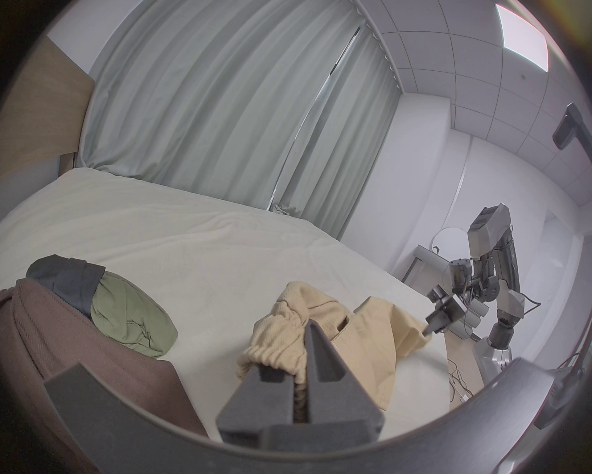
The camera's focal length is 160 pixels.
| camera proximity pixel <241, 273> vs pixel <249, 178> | pixel <241, 273> |
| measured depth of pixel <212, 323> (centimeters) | 23 |
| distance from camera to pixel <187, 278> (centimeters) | 29 |
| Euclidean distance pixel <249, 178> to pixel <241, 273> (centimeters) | 96 |
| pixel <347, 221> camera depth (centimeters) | 228 |
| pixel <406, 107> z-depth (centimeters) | 170 |
